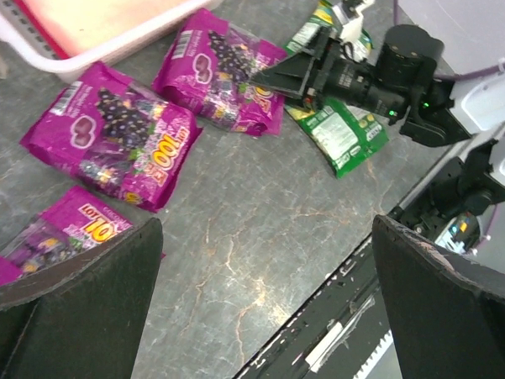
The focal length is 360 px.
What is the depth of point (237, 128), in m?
0.517
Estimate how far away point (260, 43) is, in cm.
52.6
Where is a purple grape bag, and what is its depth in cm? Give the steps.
Pixel: (216, 55)
Endpoints: (170, 46), (283, 104)
Apparent span = sqrt((283 - 170)**2 + (104 - 46)**2) = 127 px
Actual span ~ 17.2 cm
Distance from the camera = focal length * actual span / apparent span = 360 * 17.2 / 127 = 48.8 cm
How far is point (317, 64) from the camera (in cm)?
47.7
